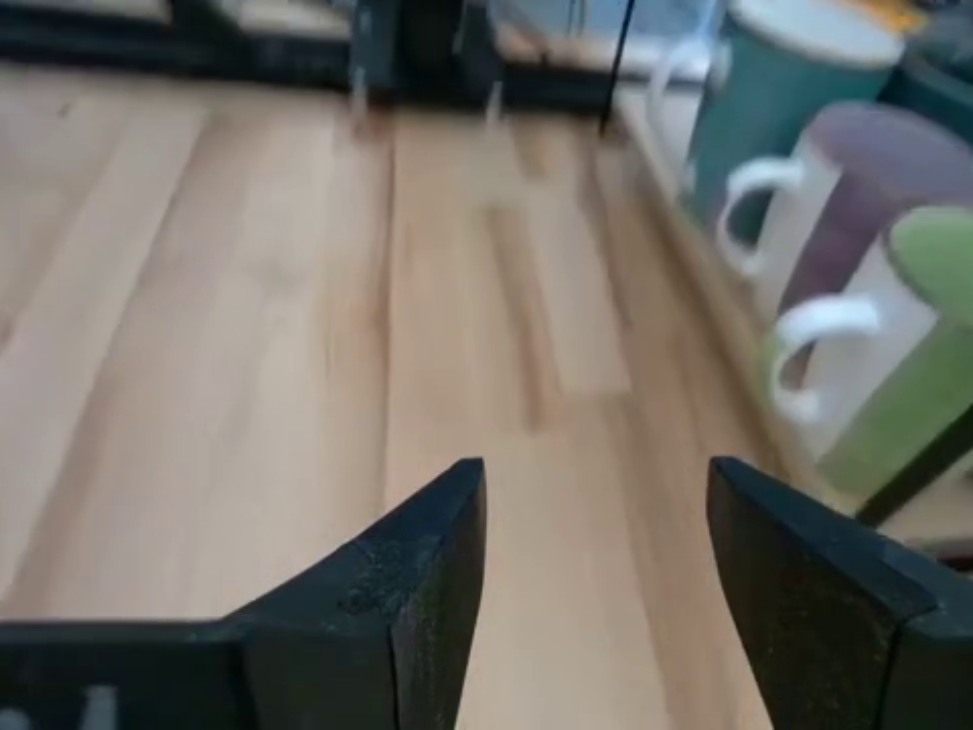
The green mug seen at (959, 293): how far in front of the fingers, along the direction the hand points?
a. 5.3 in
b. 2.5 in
a
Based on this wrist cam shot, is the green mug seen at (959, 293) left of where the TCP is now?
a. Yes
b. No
b
